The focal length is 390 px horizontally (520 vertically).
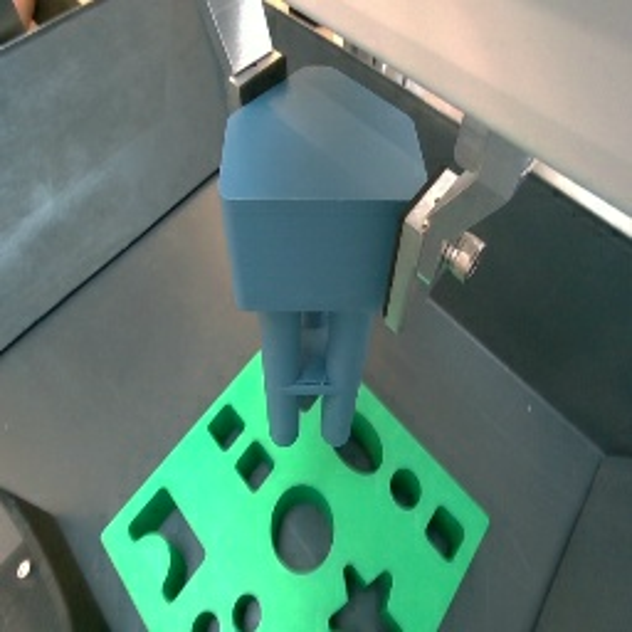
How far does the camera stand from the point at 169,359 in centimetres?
44.2

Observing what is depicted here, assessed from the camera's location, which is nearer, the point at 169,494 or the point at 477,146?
the point at 477,146

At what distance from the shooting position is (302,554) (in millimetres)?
355

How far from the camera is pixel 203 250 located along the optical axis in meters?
0.51

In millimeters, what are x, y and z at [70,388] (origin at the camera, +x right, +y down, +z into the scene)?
(-267, 61, 428)

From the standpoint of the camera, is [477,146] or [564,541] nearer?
[477,146]

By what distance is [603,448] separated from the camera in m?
0.39

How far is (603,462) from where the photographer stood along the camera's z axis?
38.2 centimetres

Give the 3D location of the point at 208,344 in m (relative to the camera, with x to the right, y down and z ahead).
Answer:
(-0.117, 0.025, 0.450)

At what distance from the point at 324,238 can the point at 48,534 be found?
352 mm

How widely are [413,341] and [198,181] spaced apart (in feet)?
1.15

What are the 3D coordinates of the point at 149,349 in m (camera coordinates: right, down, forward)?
(-0.186, 0.029, 0.448)

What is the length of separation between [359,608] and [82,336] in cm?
37.9

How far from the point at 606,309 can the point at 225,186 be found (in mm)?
348

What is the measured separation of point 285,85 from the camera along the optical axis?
0.489 ft

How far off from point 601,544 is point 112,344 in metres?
0.51

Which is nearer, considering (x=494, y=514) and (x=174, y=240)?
(x=494, y=514)

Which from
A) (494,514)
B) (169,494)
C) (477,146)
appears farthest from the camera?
(494,514)

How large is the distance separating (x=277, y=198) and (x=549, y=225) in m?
0.30

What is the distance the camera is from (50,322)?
46.5cm

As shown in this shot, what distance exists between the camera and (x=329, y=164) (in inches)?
4.99

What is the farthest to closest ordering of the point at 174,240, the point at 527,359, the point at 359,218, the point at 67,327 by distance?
1. the point at 174,240
2. the point at 67,327
3. the point at 527,359
4. the point at 359,218

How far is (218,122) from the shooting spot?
56.9cm
